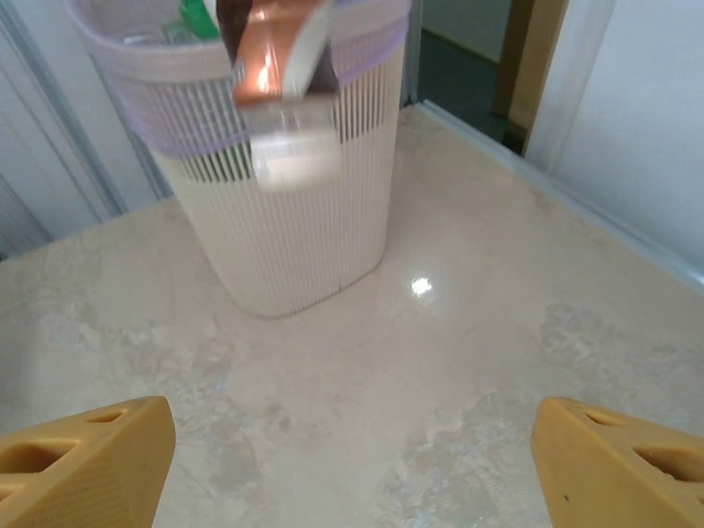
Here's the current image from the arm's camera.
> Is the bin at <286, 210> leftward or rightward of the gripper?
Left.
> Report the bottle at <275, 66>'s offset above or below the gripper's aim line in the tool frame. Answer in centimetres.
Up by 6.6 cm.
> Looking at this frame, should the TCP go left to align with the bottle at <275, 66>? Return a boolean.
True
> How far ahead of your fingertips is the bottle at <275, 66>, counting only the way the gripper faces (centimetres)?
About 7.8 cm.
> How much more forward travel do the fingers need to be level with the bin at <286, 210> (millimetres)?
About 281 mm.
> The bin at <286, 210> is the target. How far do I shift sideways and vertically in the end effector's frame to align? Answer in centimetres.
Left by 5.8 cm and down by 5.6 cm.
